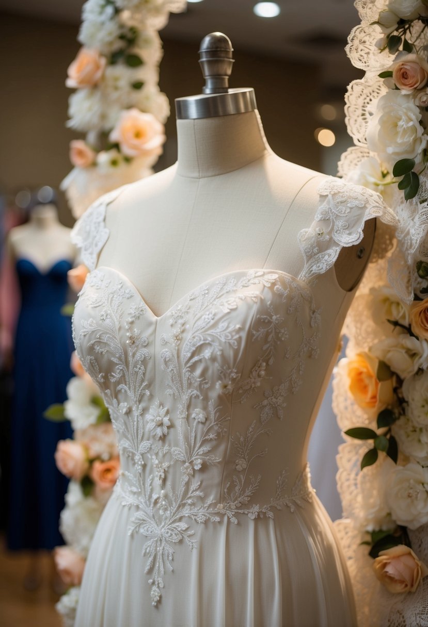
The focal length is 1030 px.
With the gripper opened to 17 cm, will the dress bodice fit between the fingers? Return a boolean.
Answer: False
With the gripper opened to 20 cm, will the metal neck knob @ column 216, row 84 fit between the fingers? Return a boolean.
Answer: True
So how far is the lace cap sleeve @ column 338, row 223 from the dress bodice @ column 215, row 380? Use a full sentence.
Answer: Measured in 3D, the distance from the lace cap sleeve @ column 338, row 223 to the dress bodice @ column 215, row 380 is 27 cm.
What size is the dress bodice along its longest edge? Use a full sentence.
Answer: In the real world, the longest dimension of the dress bodice is about 61 cm.
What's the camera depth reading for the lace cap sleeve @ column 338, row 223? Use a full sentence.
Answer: The camera is separated from the lace cap sleeve @ column 338, row 223 by 140 cm.
